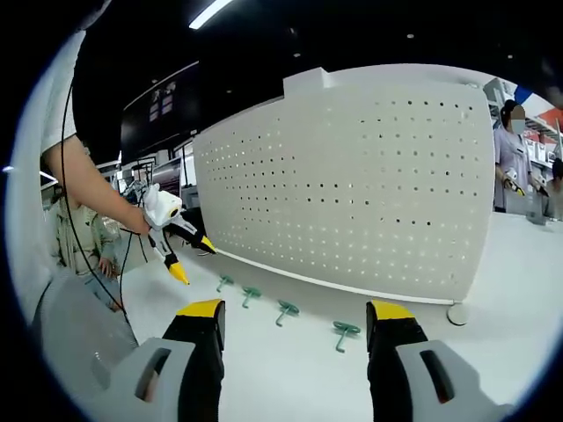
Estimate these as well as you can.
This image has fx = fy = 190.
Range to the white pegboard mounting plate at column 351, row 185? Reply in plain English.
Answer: Close to 11.2 inches.
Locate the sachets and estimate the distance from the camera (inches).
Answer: I don't see any sachets in this image.
